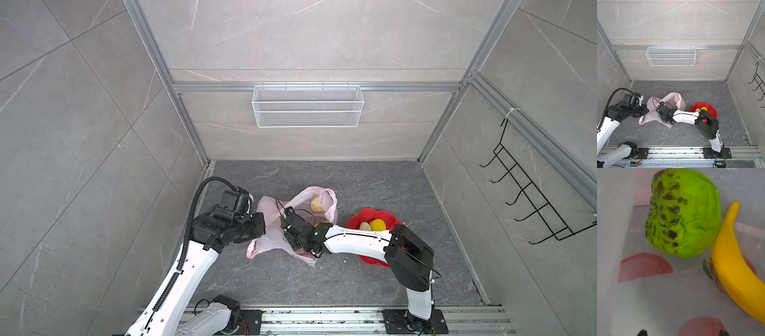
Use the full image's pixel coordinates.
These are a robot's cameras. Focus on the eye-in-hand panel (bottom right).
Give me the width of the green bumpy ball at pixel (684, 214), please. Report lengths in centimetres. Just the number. 6.5
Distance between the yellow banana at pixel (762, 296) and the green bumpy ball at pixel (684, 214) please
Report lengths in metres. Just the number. 0.090
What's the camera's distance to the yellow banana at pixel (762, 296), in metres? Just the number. 0.117
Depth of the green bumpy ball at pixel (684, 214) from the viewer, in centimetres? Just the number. 10.7
